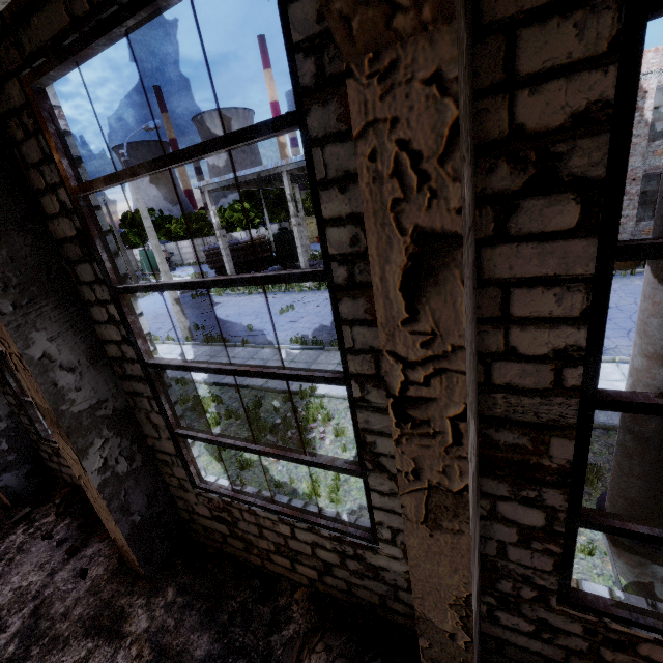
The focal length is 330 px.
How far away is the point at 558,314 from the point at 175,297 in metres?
17.4

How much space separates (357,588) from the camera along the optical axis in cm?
411

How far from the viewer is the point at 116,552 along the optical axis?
554 cm

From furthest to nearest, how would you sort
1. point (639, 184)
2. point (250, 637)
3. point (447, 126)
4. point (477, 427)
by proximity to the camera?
1. point (639, 184)
2. point (250, 637)
3. point (477, 427)
4. point (447, 126)

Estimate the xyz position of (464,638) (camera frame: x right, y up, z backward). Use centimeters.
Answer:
(93, -215, -232)

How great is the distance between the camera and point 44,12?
2682 millimetres

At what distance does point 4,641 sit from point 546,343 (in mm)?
7751

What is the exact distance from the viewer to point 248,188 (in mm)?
28531

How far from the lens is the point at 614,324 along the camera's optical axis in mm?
11062

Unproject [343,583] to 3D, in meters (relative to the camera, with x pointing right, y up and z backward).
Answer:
(0.15, -3.20, -4.20)

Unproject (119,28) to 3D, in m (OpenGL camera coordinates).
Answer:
(-1.61, 2.30, -2.51)

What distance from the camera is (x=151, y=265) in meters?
50.7

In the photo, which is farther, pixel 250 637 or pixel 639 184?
pixel 639 184

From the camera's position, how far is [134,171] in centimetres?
298

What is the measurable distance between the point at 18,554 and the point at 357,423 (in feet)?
23.6

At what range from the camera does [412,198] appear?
4.38ft

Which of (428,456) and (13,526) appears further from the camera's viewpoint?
(13,526)

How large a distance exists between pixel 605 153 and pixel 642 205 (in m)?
31.3

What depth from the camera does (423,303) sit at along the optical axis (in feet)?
4.89

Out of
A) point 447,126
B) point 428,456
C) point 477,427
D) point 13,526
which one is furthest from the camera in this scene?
point 13,526

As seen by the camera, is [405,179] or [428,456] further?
[428,456]

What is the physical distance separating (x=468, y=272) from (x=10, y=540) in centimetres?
917

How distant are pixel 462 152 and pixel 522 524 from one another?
9.43ft
